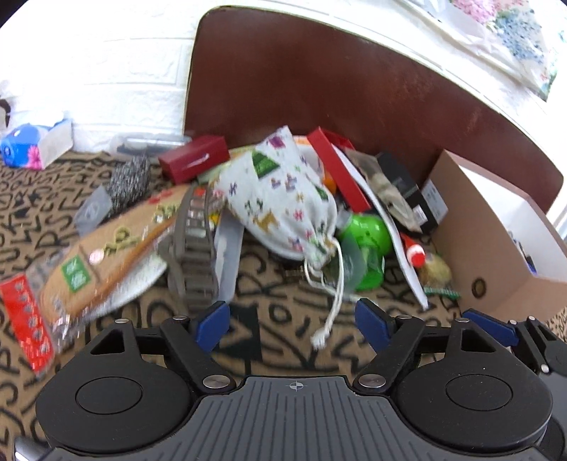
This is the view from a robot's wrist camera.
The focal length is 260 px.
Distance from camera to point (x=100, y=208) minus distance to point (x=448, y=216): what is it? Roughly -11.7 cm.
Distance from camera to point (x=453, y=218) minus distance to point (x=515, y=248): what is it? Roughly 12.0 cm.
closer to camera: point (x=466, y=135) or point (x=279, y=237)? Point (x=279, y=237) is closer to the camera.
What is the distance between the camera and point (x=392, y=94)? 33.3 cm, roughly.
